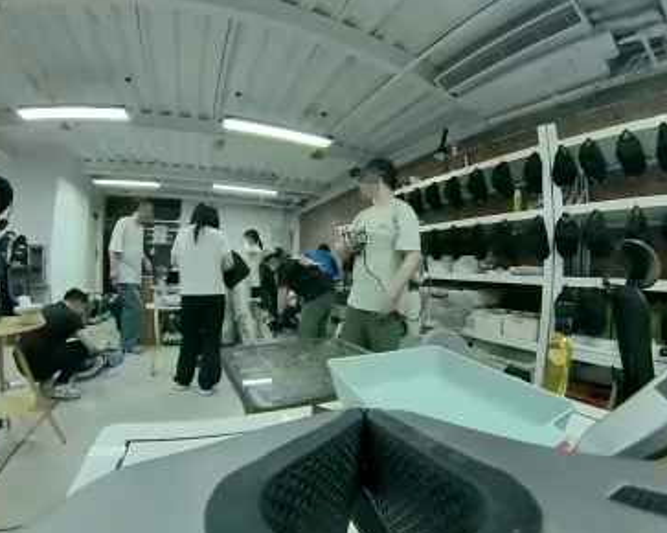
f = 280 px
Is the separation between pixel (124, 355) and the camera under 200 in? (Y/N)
Y.
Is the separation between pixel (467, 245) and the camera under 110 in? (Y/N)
Y.
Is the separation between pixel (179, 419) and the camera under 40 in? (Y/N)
N.
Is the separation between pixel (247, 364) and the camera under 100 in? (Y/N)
Y.
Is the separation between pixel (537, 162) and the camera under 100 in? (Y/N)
Y.
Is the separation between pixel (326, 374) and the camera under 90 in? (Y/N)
Y.
